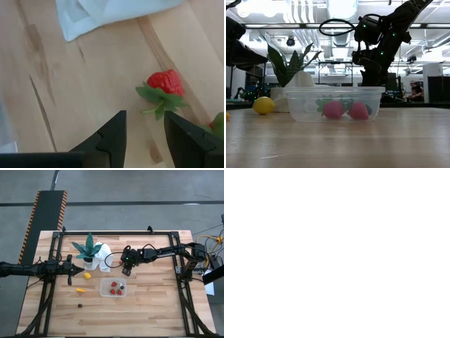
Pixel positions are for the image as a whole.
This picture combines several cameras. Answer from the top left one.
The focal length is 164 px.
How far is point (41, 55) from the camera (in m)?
0.160
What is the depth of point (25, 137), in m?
0.150
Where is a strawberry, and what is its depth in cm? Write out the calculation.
Location: (164, 84)
Edges: (146, 99), (183, 89)
Apparent size = sqrt((183 - 146)^2 + (99 - 89)^2) = 38 px
True size: about 3.1 cm
Distance = focal length * true size / apparent size = 164 * 3.1 / 38 = 13.4 cm
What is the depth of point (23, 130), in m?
0.151
